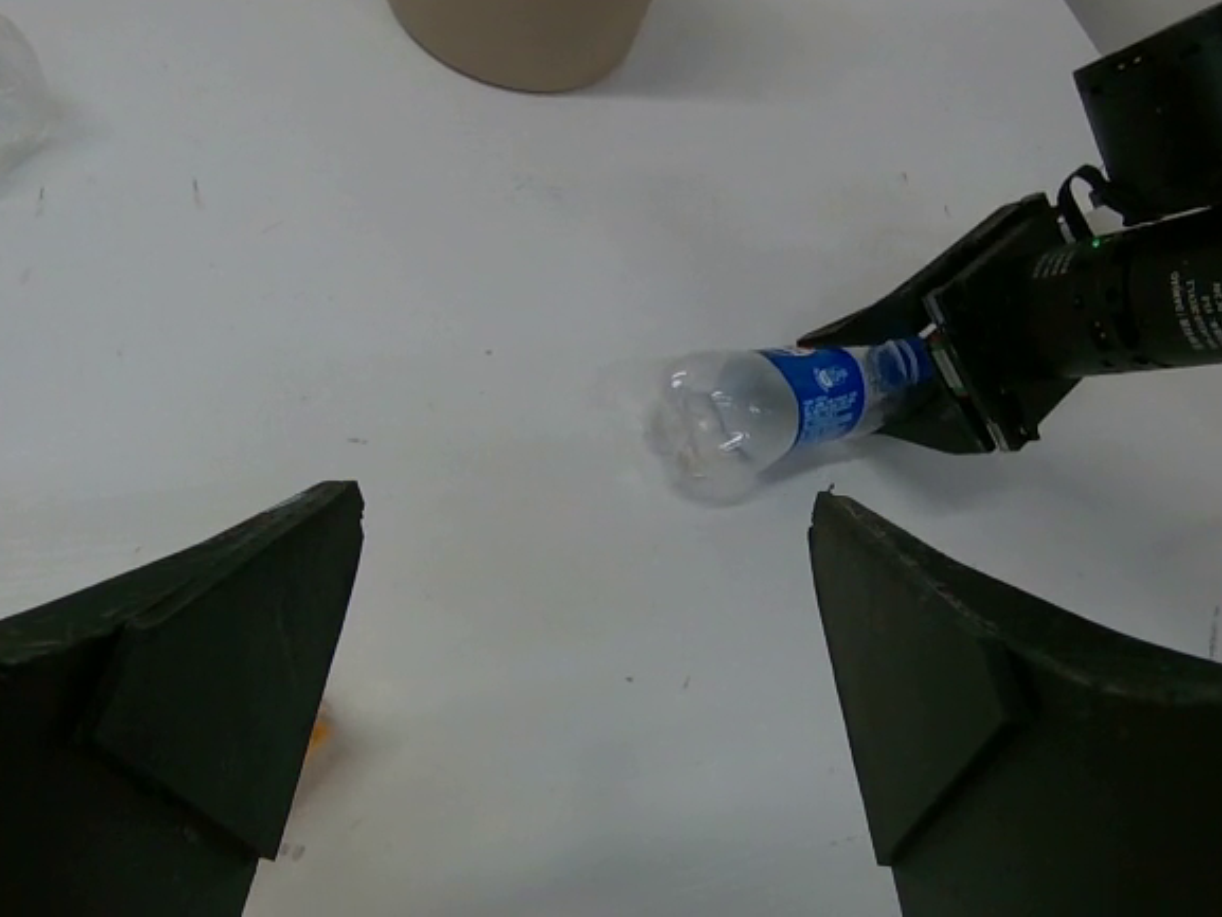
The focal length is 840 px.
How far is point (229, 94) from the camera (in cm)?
43.1
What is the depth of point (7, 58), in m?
0.394
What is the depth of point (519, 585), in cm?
35.6
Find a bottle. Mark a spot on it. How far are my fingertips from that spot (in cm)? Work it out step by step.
Where the fingertips would meet: at (580, 509), depth ≈ 14.9 cm
Bottle: at (733, 409), depth ≈ 37.7 cm
Ahead = object depth - fingertip depth = 37.7 - 14.9 = 22.8 cm
Right of the fingertips ≈ 6.0 cm
Down from the fingertips ≈ -2.0 cm
Straight-line distance = √(ahead² + right² + down²) = √(22.8² + 6.0² + (-2.0)²) = 23.7 cm
